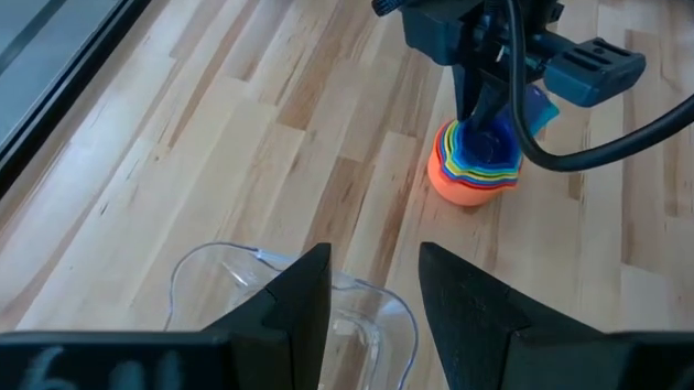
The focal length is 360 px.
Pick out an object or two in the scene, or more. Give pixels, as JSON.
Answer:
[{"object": "basket", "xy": [278, 271]}]

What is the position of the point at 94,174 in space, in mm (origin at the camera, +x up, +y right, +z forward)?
(22, -276, 386)

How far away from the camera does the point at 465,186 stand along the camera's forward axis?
331 mm

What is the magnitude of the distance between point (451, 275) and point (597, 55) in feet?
0.667

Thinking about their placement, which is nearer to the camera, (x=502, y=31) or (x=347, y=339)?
(x=502, y=31)

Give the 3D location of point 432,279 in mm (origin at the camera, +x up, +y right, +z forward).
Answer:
(-22, 22, 94)

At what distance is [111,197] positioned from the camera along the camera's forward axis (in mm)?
376

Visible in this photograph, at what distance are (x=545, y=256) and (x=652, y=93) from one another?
275mm

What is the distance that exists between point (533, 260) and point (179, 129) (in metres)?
0.410

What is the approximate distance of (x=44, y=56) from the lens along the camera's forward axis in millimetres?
1607

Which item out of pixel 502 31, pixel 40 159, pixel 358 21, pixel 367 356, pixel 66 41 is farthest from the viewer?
pixel 66 41

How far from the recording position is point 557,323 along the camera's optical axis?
6.1cm

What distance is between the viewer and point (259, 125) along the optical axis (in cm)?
41.5

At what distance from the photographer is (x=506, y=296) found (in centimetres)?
7.1

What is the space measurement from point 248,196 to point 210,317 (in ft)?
0.410

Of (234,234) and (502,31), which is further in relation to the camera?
(234,234)

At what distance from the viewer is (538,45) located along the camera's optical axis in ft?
0.759

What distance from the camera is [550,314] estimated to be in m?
0.064
